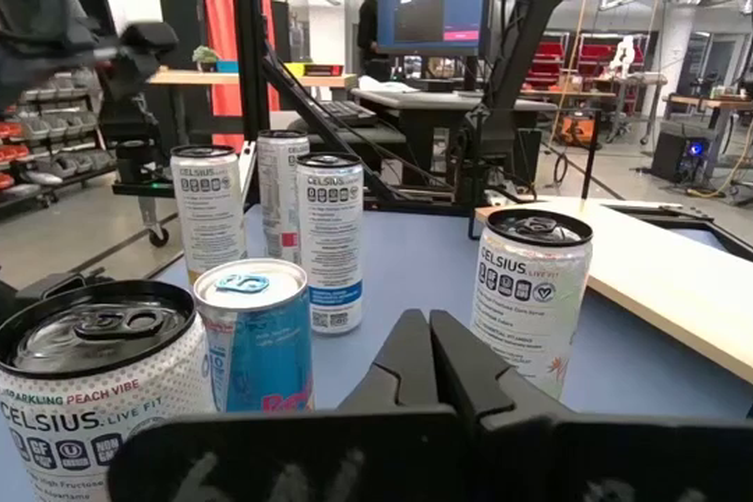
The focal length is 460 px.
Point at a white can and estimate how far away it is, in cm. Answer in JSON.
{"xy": [205, 165], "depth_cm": 39.7}
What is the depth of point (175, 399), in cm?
13.7
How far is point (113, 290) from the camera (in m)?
0.16
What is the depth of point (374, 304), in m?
0.50
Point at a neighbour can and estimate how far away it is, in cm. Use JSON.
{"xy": [329, 172], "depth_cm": 35.8}
